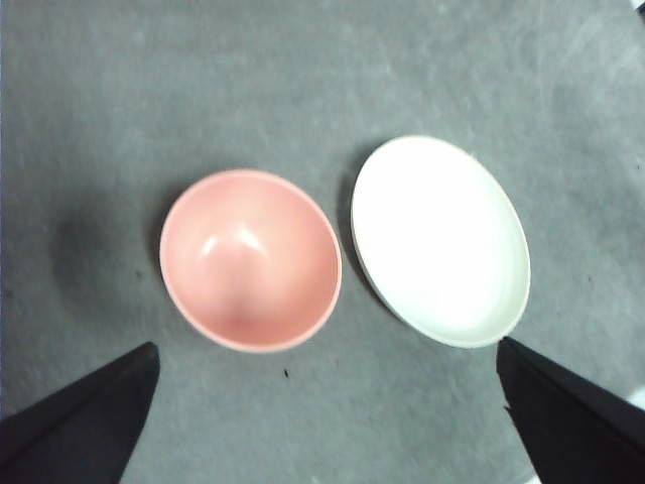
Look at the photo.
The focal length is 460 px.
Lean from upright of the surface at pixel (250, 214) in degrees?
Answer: roughly 28°
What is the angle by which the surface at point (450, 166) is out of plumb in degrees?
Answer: roughly 61°
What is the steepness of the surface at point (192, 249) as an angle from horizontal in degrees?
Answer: roughly 56°
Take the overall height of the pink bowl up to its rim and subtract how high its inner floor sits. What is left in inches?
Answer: roughly 2.0 inches
